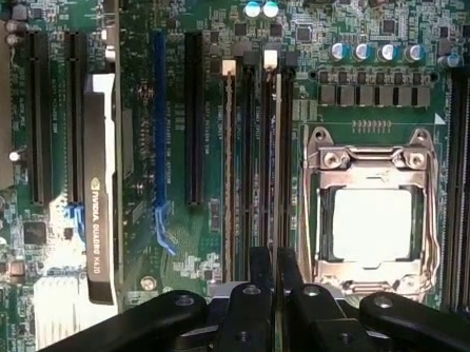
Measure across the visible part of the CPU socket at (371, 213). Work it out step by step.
True span ≈ 6.6 cm
Edge pixels: (317, 213), (435, 213)
Span in the image = 435 − 317 = 118 px
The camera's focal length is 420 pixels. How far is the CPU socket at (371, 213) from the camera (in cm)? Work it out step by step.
Depth = focal length × true span ÷ span in the image = 420 × 6.6 ÷ 118 = 23.5 cm
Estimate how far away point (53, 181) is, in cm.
22.1
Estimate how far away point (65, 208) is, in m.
0.210
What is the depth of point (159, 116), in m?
0.217
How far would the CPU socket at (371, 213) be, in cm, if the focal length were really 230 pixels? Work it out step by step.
Depth = focal length × true span ÷ span in the image = 230 × 6.6 ÷ 118 = 12.9 cm
